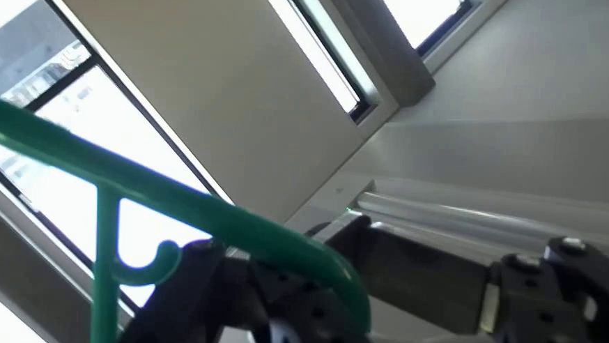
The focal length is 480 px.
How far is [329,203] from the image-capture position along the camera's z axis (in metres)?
2.330

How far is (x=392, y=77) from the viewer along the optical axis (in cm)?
380.5

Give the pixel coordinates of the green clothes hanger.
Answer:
(98, 168)

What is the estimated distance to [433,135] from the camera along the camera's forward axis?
7.555 ft

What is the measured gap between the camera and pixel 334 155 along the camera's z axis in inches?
145.60

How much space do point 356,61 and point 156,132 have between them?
5.428ft

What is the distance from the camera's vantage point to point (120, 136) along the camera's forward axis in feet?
10.482

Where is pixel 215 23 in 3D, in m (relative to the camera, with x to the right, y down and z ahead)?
(-0.611, -1.015, 3.219)

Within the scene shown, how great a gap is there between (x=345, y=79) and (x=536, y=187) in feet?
8.578

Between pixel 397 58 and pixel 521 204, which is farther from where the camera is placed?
pixel 397 58

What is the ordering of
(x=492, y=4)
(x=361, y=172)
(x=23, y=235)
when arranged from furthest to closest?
(x=492, y=4) → (x=23, y=235) → (x=361, y=172)

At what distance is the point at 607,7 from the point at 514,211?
2.446 meters

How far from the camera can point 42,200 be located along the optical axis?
3033 mm

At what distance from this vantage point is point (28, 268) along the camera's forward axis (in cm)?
286.5

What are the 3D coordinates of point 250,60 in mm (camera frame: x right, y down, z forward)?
(-385, -786, 3344)

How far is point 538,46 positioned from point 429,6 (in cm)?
126.4

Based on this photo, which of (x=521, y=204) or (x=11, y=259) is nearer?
(x=521, y=204)

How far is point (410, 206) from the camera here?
76.56 inches
